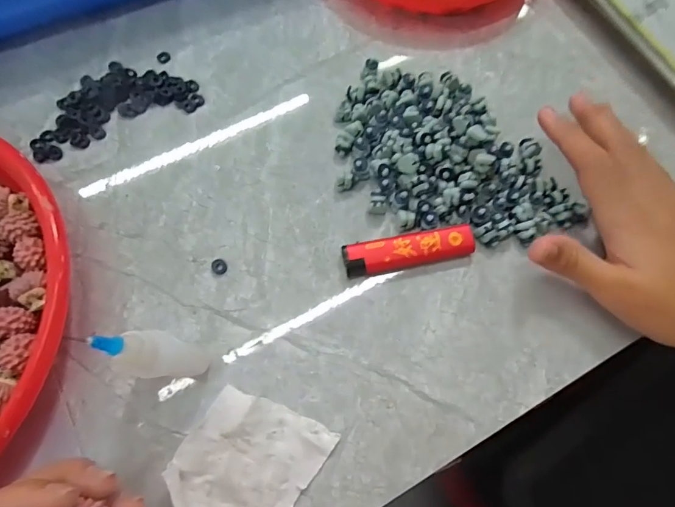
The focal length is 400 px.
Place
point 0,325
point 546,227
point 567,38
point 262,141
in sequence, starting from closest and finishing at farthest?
point 0,325 → point 546,227 → point 262,141 → point 567,38

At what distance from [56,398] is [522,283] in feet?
0.884

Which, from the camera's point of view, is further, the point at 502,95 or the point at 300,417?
the point at 502,95

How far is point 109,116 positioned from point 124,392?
0.179m

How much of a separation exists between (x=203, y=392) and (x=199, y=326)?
36 mm

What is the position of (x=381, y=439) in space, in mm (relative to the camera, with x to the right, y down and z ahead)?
(23, 98, 210)

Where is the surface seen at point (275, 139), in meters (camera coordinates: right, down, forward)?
(-0.042, -0.076, 0.267)

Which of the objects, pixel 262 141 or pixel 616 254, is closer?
pixel 616 254

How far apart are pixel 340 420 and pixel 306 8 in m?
0.294

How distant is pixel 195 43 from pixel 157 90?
0.054 meters

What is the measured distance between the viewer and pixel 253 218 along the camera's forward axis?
24.9 cm

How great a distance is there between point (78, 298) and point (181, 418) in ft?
0.303

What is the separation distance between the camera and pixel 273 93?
0.918 feet

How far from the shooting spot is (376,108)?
26.4 centimetres

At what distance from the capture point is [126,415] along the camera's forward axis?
21.2 cm

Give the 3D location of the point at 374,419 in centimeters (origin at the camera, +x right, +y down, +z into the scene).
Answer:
(2.0, 8.9, 21.3)

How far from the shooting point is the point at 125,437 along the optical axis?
0.683ft

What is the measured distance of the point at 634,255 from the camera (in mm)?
209

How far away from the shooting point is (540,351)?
228 mm

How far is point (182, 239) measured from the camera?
0.797 ft

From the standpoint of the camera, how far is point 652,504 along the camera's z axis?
1.046 ft

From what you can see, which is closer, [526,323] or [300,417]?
[300,417]

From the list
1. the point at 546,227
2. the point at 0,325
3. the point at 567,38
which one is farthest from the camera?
the point at 567,38
